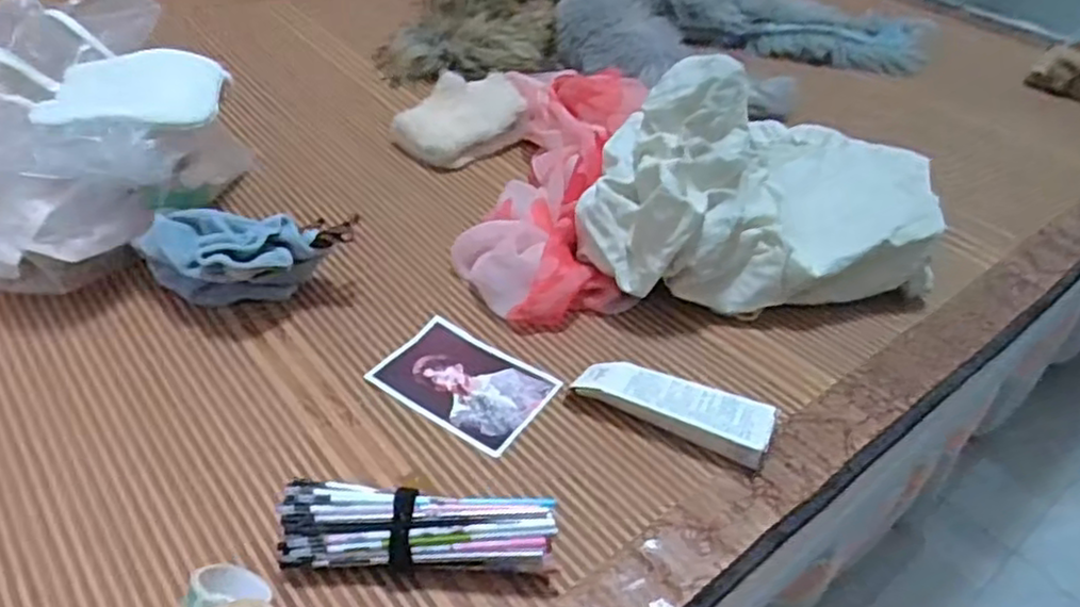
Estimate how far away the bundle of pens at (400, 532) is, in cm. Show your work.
Edges: (280, 519), (555, 536)
True size ≈ 13.9 cm
Size in pixels = √((555 - 280)² + (536 - 519)²) = 276 px
Focal length ≈ 760 px
Distance from the camera = focal length × true size / size in pixels = 760 × 13.9 / 276 = 38.3 cm
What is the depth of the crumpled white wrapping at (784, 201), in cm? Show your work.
Edges: (575, 206), (941, 206)
True size ≈ 28.0 cm
Size in pixels = 941 - 575 = 366 px
Distance from the camera = focal length × true size / size in pixels = 760 × 28.0 / 366 = 58.1 cm
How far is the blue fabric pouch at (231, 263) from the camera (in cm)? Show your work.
Edges: (144, 232), (349, 242)
True size ≈ 14.0 cm
Size in pixels = √((349 - 144)² + (242 - 232)²) = 205 px
Distance from the camera = focal length × true size / size in pixels = 760 × 14.0 / 205 = 51.9 cm
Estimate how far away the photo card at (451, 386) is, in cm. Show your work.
Edges: (364, 375), (561, 386)
True size ≈ 12.8 cm
Size in pixels = √((561 - 364)² + (386 - 375)²) = 197 px
Distance from the camera = focal length × true size / size in pixels = 760 × 12.8 / 197 = 49.4 cm
